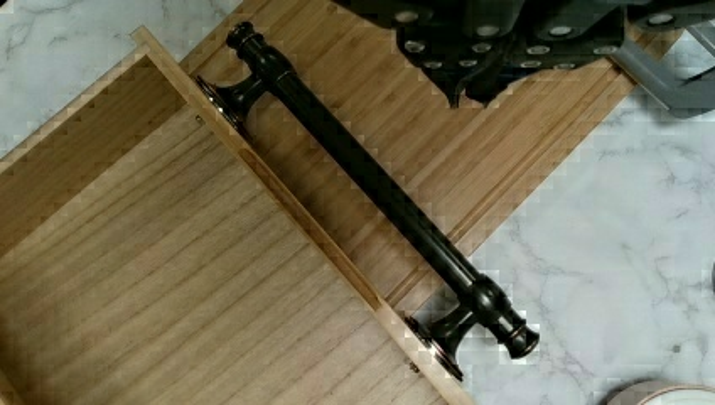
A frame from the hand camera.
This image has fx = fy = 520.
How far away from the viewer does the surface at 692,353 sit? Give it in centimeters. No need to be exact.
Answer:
41 cm
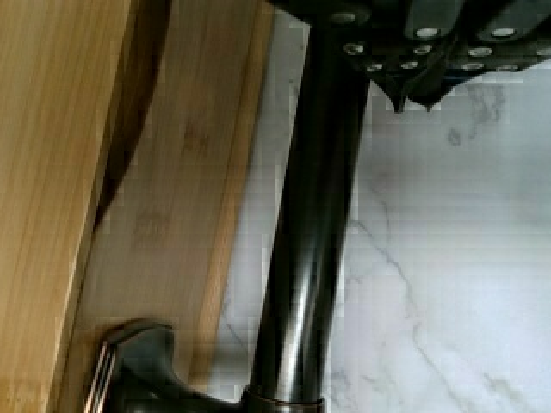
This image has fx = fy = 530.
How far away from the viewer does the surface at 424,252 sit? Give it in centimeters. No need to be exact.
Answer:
22 cm
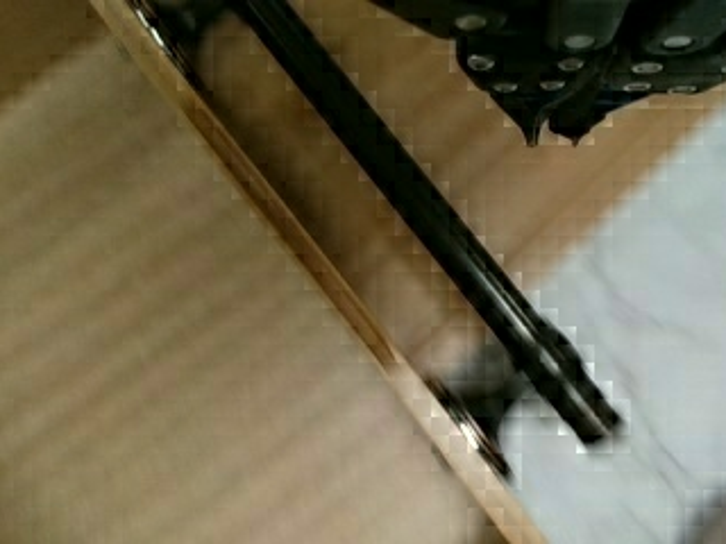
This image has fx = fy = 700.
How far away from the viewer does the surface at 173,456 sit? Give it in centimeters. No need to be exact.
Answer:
39 cm
